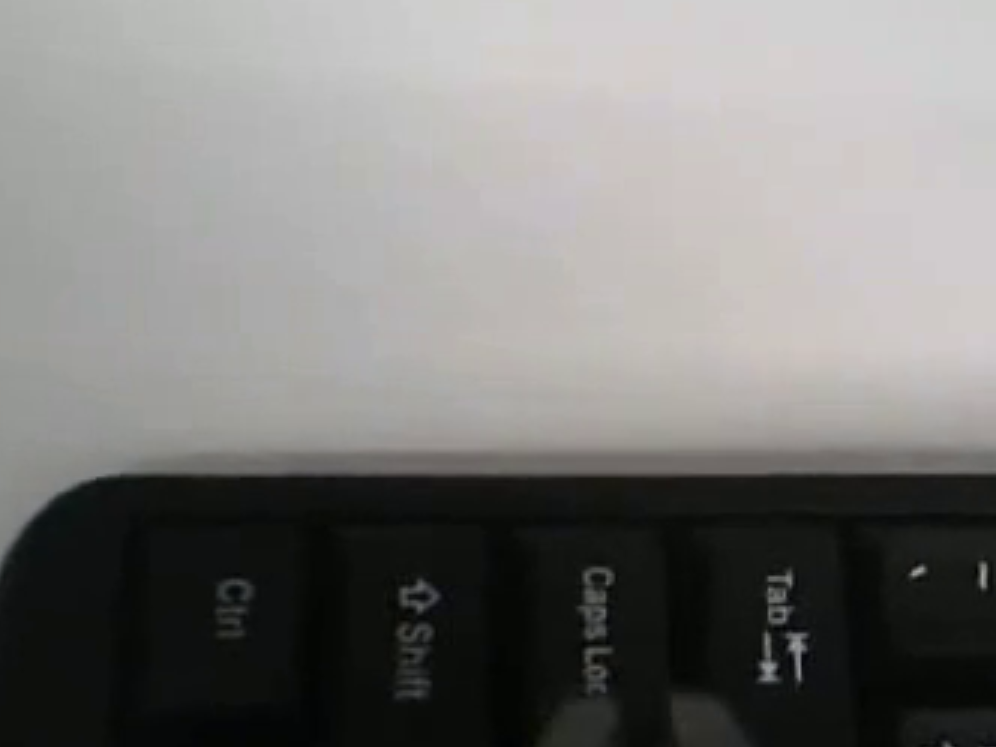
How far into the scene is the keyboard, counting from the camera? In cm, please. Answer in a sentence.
Measured from the camera, the keyboard is 14.7 cm away.
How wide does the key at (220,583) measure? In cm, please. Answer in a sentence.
Width-wise, the key at (220,583) comes in at 1.6 cm.
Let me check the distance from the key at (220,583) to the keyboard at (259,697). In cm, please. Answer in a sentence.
distance from the key at (220,583) to the keyboard at (259,697) is roughly 1.3 cm
